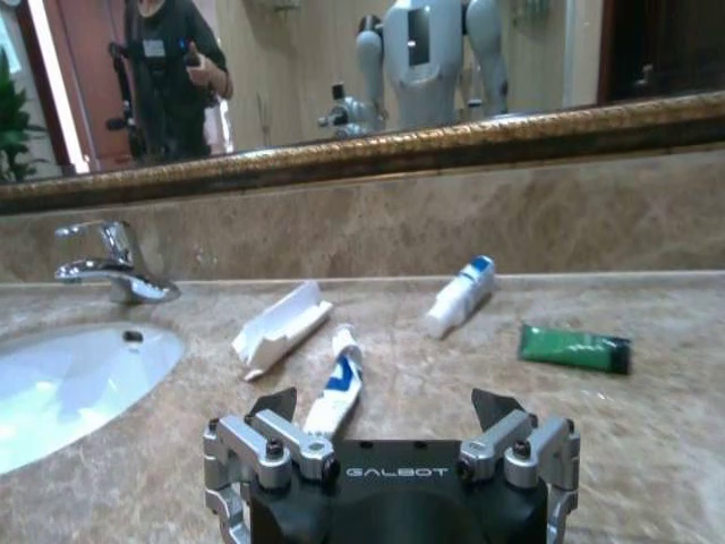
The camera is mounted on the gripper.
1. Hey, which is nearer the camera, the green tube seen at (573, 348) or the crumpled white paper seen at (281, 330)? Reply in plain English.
Should be the green tube.
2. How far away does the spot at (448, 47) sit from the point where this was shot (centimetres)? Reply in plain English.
The camera is 125.9 cm from the spot at (448, 47).
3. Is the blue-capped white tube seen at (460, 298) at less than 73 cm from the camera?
yes
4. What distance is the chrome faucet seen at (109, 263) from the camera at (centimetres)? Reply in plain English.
I'd estimate 63.9 cm.
